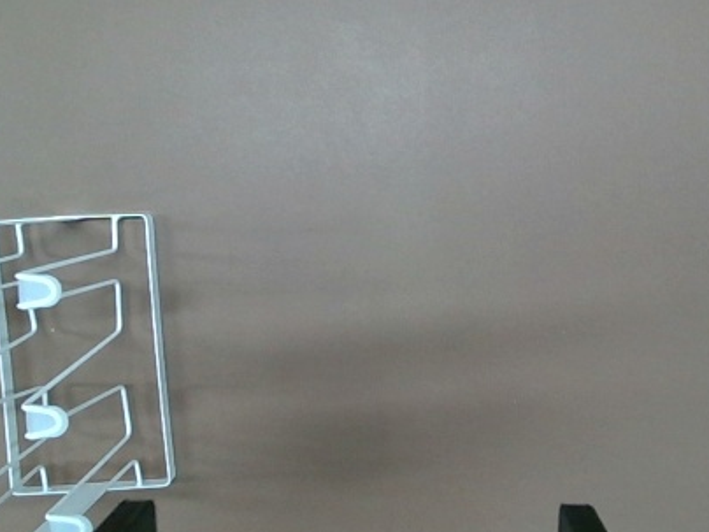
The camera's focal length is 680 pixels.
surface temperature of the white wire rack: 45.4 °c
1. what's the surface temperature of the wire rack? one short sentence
the wire rack's surface temperature is 45.4 °c.
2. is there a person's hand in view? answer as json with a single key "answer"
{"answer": "no"}
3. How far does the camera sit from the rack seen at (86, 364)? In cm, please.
It's about 58.3cm away.
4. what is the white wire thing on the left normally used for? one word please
holding
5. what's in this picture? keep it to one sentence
a white wire rack with rounded tabs sits at the left edge against a plain grey-brown surface, with two dark gripper tips poking in at the bottom.
